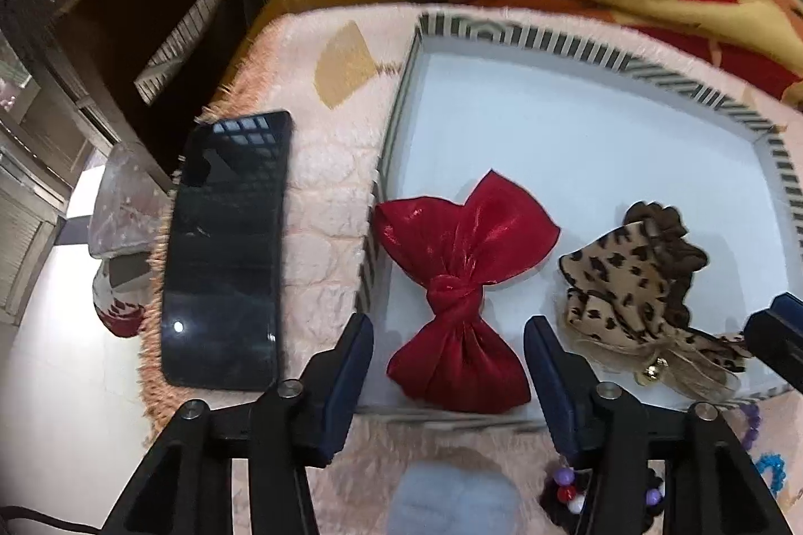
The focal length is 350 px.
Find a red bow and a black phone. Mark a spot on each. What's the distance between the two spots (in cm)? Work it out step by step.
Red bow: pixel (452, 250), depth ≈ 14.4 cm
Black phone: pixel (223, 260), depth ≈ 15.2 cm
Difference in the image plane ≈ 11.7 cm
Depth difference = 15.2 - 14.4 = 0.8 cm
Distance = √(difference in the image plane² + depth difference²) = √(11.7² + 0.8²) = 11.7 cm
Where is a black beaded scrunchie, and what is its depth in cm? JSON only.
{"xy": [562, 495], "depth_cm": 12.4}
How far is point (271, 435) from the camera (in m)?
0.059
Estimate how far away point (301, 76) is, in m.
0.198
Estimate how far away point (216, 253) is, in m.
0.153
